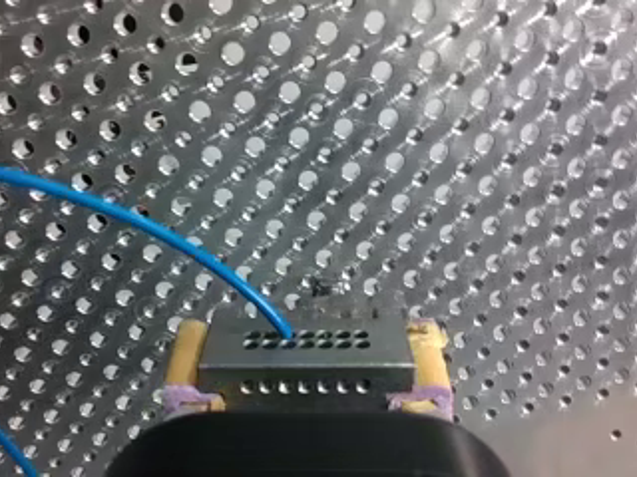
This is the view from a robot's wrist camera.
The scene depth at the spot at (353,179) is 292 mm.
The spot at (490,265) and the spot at (325,213) sit about 92 mm from each other.
The depth of the spot at (34,70) is 264 mm.
